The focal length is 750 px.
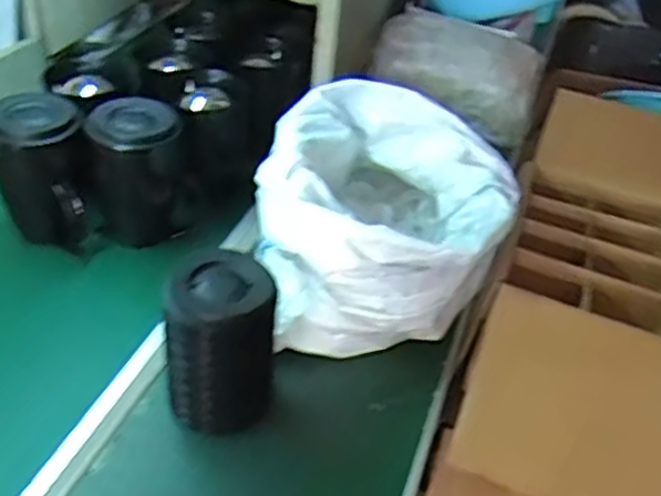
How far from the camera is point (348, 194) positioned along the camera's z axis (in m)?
1.115

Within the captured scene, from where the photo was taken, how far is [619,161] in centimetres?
148.2

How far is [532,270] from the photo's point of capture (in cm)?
100.9

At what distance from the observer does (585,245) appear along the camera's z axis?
109.8 centimetres

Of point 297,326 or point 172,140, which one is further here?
point 172,140

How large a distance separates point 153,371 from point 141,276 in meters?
0.255

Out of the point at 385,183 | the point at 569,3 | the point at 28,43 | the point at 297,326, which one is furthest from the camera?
the point at 569,3

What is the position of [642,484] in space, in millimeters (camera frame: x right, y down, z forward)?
(370, 280, 898)

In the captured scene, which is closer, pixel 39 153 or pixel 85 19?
pixel 39 153

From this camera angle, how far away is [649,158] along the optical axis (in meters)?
1.464

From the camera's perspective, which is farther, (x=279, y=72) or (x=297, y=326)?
(x=279, y=72)

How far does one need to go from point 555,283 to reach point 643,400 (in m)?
0.201

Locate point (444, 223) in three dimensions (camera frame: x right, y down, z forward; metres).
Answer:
(0.160, -0.035, 1.057)

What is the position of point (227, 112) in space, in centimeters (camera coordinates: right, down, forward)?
(-16.1, -21.2, 117.4)

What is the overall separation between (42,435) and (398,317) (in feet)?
2.025

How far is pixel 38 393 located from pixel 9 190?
331 millimetres

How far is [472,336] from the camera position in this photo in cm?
95.8

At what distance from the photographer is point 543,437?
0.932 metres

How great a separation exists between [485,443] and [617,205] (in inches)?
20.31

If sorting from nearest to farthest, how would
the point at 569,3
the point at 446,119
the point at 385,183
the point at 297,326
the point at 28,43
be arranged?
the point at 297,326 → the point at 446,119 → the point at 385,183 → the point at 28,43 → the point at 569,3

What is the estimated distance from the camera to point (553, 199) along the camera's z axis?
1.219m

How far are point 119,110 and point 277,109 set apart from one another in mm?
302

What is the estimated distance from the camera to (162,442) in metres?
0.843
